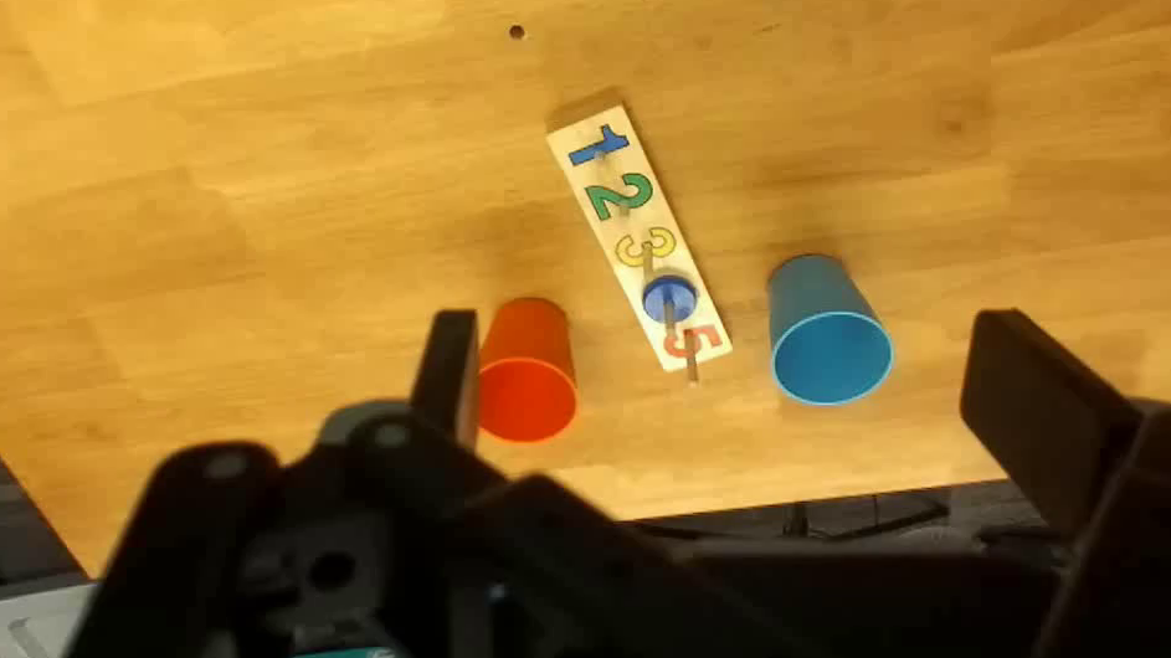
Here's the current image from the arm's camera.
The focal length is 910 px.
Prompt: Depth of the table @ (1012, 103) from the viewer? Roughly is fine. Spell it out.
Response: Fifty-seven centimetres

Prompt: I'm wondering whether the long pale wooden pegboard @ (632, 229) is less wide than 9 centimetres.
Response: Yes

Prompt: How much distance lies between the table @ (1012, 103) and the long pale wooden pegboard @ (632, 229), point to point? Roughly is fine. Spell it out.
Response: Twenty-five centimetres

Prompt: Please report the distance between the lens and the long pale wooden pegboard @ (632, 229). Roughly is fine. Spell it out.
Response: Sixty-one centimetres

